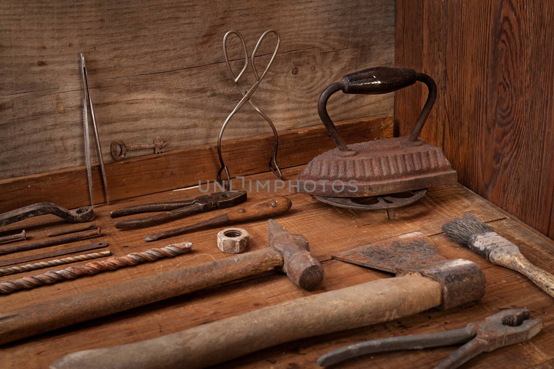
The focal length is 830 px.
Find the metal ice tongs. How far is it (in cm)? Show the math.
Location: (248, 99)
Edges: (228, 187), (241, 35)
Size in the image = sqrt((241 - 228)^2 + (187 - 35)^2) = 153 px
True size ≈ 19.4 cm
Distance from the camera = focal length * true size / size in the image = 830 * 19.4 / 153 = 105.2 cm
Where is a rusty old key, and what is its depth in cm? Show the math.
Location: (124, 148)
Edges: (111, 150), (167, 144)
Size in the image = sqrt((167 - 111)^2 + (150 - 144)^2) = 56 px
True size ≈ 7.0 cm
Distance from the camera = focal length * true size / size in the image = 830 * 7.0 / 56 = 103.8 cm
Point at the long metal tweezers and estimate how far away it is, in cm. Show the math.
Location: (86, 133)
Edges: (81, 52), (93, 206)
Size in the image = sqrt((93 - 81)^2 + (206 - 52)^2) = 154 px
True size ≈ 18.5 cm
Distance from the camera = focal length * true size / size in the image = 830 * 18.5 / 154 = 99.7 cm
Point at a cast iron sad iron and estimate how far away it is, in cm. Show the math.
Location: (377, 157)
Edges: (348, 207), (418, 73)
Size in the image = sqrt((418 - 348)^2 + (207 - 73)^2) = 151 px
True size ≈ 17.7 cm
Distance from the camera = focal length * true size / size in the image = 830 * 17.7 / 151 = 97.3 cm
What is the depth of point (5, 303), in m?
0.833
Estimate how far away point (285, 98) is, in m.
1.107
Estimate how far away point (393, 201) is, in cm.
96.7
